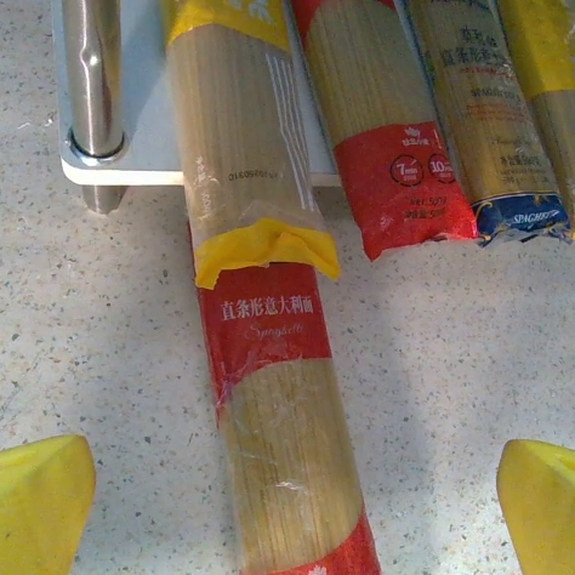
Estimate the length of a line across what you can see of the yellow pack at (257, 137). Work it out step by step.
Physical span ≈ 6.9 cm
Endpoints: (180, 148), (302, 132)
Apparent span = √((302 - 180)² + (148 - 132)²) = 123 px
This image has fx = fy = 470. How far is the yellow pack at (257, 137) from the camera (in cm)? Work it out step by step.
Depth = focal length × physical span / apparent span = 470 × 6.9 / 123 = 26.4 cm
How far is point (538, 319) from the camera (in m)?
0.411
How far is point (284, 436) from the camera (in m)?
0.274
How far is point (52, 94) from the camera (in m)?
0.326
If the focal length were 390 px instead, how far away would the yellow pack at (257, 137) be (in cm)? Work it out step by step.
Depth = focal length × physical span / apparent span = 390 × 6.9 / 123 = 21.9 cm
